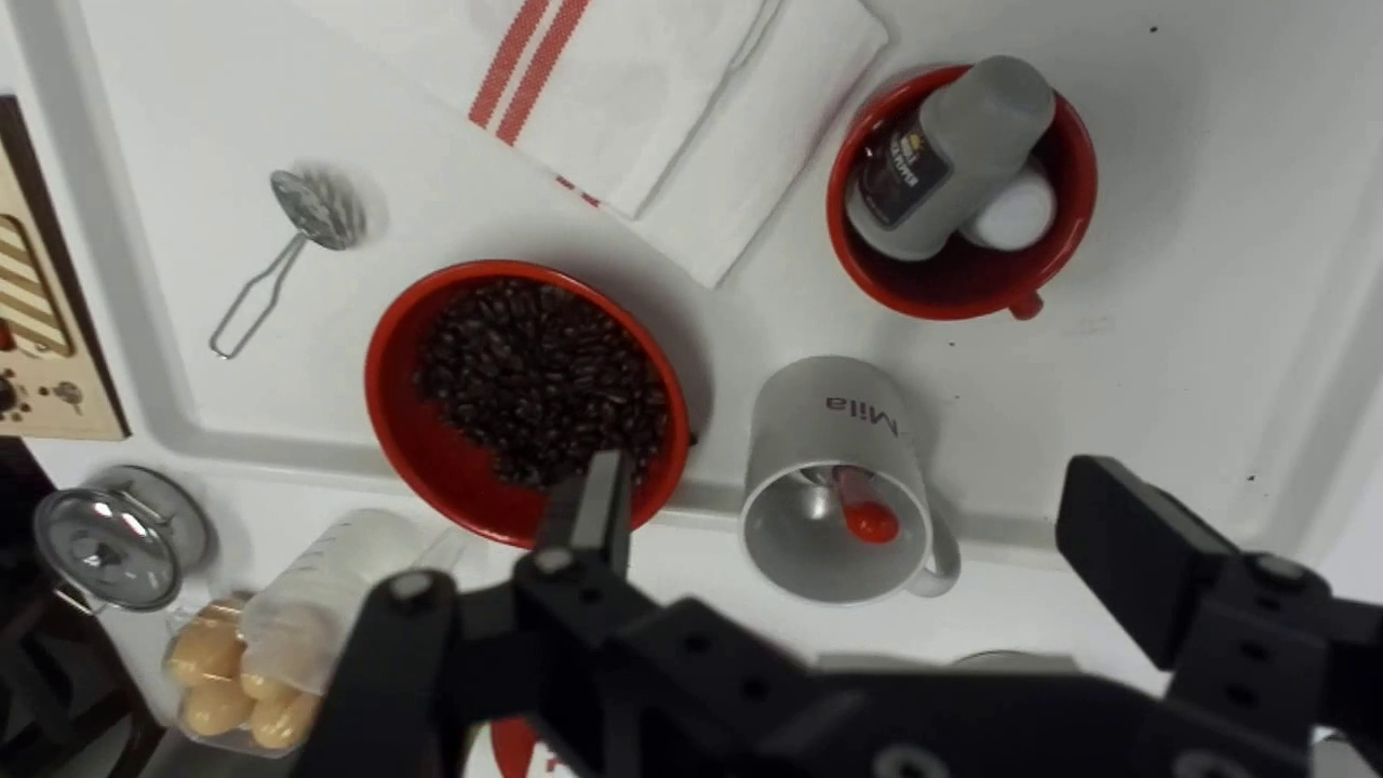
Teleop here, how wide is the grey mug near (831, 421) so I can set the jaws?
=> 7.8 centimeters.
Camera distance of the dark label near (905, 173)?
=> 26.6 centimeters.
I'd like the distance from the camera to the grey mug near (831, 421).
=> 34.8 centimeters.
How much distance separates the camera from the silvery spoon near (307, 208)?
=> 40.4 centimeters.
